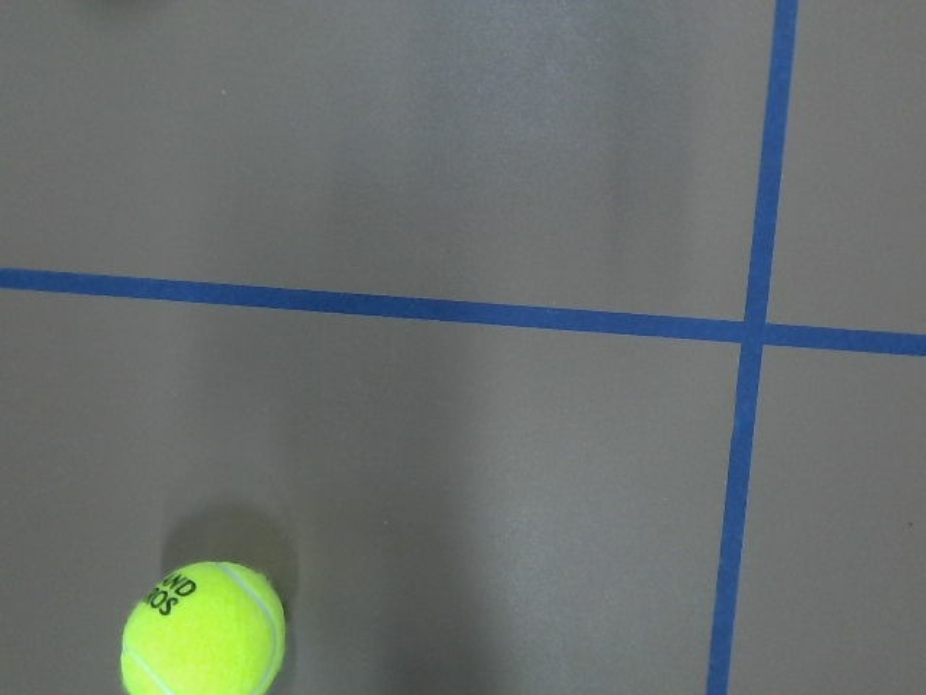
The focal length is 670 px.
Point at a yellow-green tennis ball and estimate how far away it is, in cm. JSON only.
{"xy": [207, 633], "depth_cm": 27.4}
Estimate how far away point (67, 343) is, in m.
0.331
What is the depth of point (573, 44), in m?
0.310
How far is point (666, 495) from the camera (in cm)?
32.0
